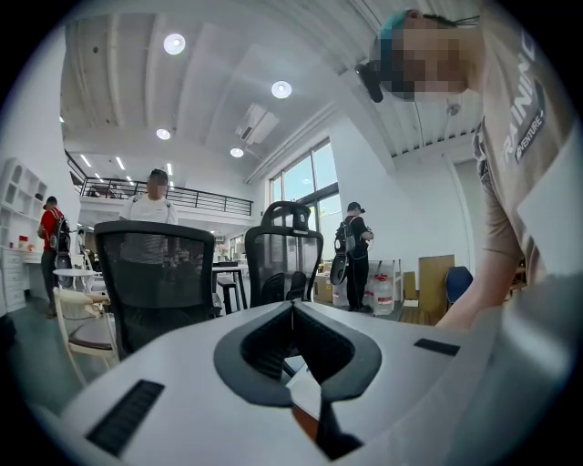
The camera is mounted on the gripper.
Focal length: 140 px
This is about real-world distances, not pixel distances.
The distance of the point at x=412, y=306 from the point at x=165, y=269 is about 297 cm.
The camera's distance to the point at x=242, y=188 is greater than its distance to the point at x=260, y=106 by 322 cm.
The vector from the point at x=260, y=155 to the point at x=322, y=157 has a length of 287 cm.
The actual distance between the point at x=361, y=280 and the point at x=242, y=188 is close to 650 cm.
